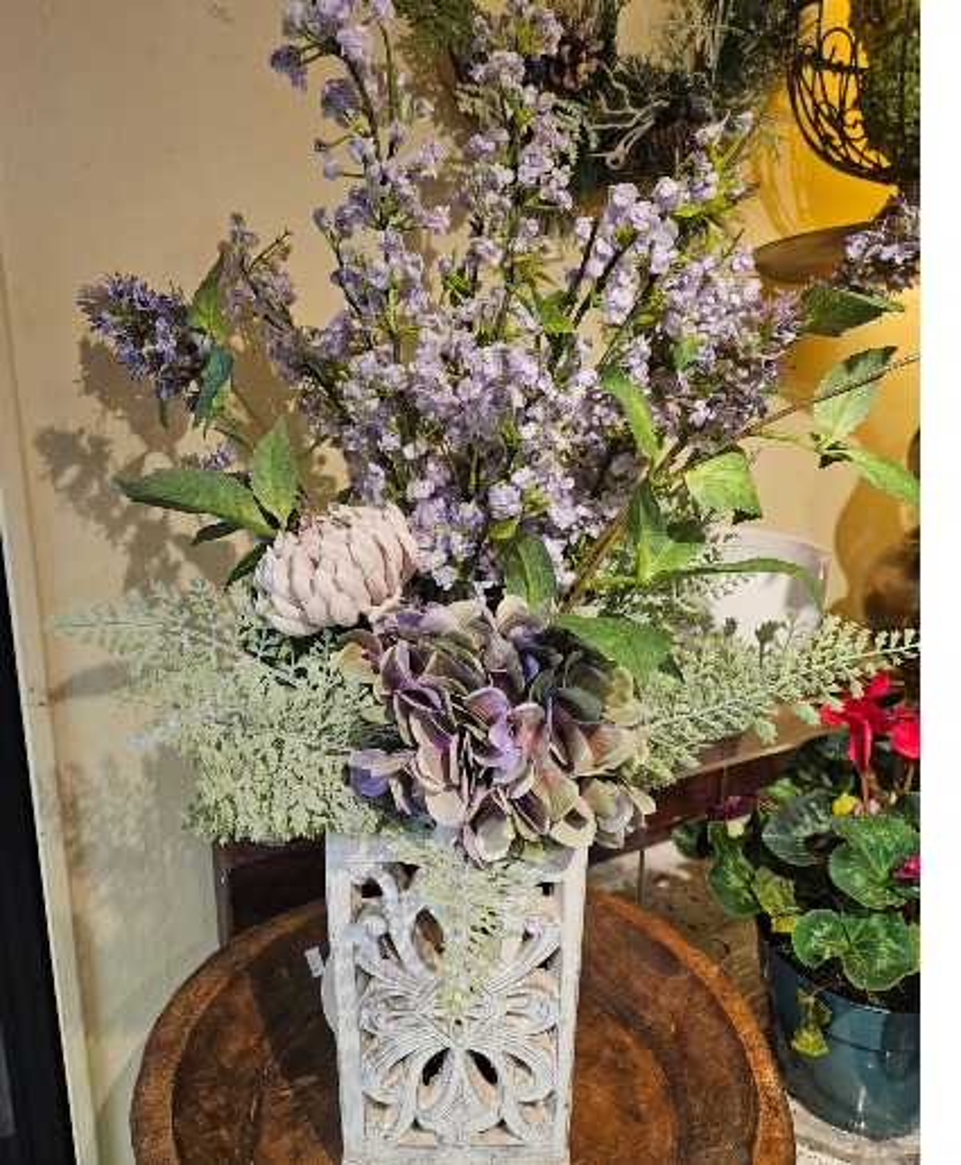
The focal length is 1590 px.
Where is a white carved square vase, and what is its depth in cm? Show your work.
Location: (466, 1055)
Endpoints: (376, 838), (500, 1163)
Span in pixels = √((500 − 376)² + (1163 − 838)²) = 348 px
True span ≈ 19.6 cm
Distance from the camera = focal length × true span ÷ span in pixels = 1590 × 19.6 ÷ 348 = 89.6 cm
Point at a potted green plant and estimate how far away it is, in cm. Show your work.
Location: (837, 908)
Endpoints: (824, 709), (851, 1129)
Span in pixels = √((851 − 824)² + (1129 − 709)²) = 421 px
True span ≈ 27.5 cm
Distance from the camera = focal length × true span ÷ span in pixels = 1590 × 27.5 ÷ 421 = 103.9 cm
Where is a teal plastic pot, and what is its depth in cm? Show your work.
Location: (851, 1057)
Endpoints: (758, 930), (916, 1127)
Span in pixels = √((916 − 758)² + (1127 − 930)²) = 253 px
True span ≈ 16.3 cm
Distance from the camera = focal length × true span ÷ span in pixels = 1590 × 16.3 ÷ 253 = 102.4 cm
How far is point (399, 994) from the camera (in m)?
0.877
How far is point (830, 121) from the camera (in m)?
1.193
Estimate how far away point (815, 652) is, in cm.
86.1
